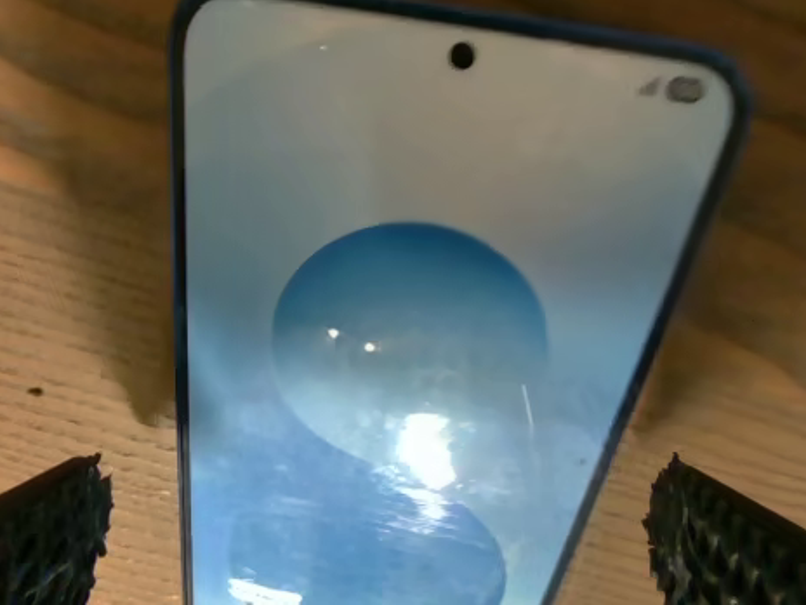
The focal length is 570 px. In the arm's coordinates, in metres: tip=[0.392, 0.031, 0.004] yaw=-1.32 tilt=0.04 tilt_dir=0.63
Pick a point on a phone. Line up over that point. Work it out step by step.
Phone: at (454, 167)
Going straight down, the gripper lands at: (377, 470)
Gap right in the picture ≈ 0.010 m
Gap up in the picture ≈ 0.053 m
Picture right, in the arm's axes = (cos(yaw), sin(yaw)) = (cos(-1.32), sin(-1.32)) = (0.248, -0.969)
Picture up, in the arm's axes = (-sin(yaw), cos(yaw)) = (0.969, 0.248)
Move = gap right × picture right + gap up × picture up = 0.010 × (0.248, -0.969) + 0.053 × (0.969, 0.248) = (0.054, 0.003) m
Goal = tip + move = (0.392, 0.031) + (0.054, 0.003) = (0.446, 0.034) m
Distance to move = √(0.054² + 0.003²) = 0.054 m
Lined up to begin with (within 0.02 m)? 0.054 ≥ 0.02, so no
